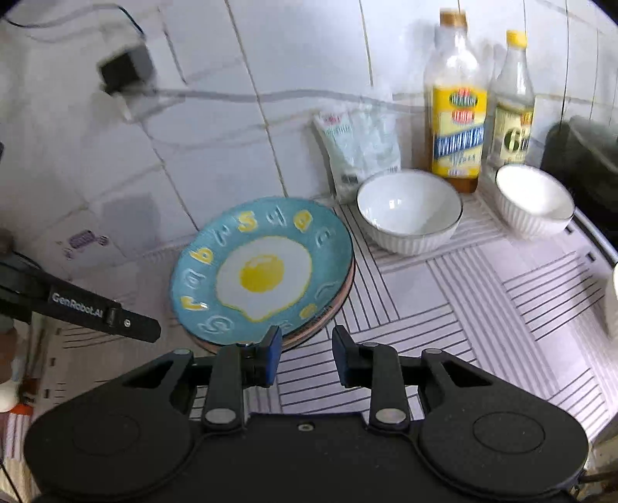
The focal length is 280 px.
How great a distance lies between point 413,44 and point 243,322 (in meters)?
0.40

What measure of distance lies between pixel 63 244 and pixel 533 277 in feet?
2.32

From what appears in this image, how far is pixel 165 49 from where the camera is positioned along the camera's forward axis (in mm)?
227

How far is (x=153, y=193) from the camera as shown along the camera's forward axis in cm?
36.2

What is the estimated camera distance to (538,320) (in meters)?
0.22

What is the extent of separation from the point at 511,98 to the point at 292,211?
0.35 metres

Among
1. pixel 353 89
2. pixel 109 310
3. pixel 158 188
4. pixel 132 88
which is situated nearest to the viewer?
pixel 109 310

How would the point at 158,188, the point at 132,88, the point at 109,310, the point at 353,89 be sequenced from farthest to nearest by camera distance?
the point at 158,188, the point at 353,89, the point at 132,88, the point at 109,310

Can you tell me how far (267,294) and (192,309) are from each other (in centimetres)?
8.1

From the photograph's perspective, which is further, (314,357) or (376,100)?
(376,100)

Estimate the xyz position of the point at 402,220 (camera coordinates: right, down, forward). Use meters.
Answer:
(0.117, -0.054, 0.337)

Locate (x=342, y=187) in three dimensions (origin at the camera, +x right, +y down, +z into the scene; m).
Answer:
(0.046, -0.103, 0.372)

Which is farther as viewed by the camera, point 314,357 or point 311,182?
point 311,182

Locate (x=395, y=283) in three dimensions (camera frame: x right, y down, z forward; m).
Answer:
(0.093, 0.020, 0.293)

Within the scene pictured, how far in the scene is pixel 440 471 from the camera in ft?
0.12

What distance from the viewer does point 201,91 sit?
11.11 inches

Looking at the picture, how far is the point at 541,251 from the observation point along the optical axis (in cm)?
27.3

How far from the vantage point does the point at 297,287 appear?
0.28 meters

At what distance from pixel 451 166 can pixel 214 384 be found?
388 millimetres

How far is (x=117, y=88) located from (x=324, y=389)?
345 millimetres

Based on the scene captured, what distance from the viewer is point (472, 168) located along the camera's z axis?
0.33 m

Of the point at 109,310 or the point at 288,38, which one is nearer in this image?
the point at 109,310

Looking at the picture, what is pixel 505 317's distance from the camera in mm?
233
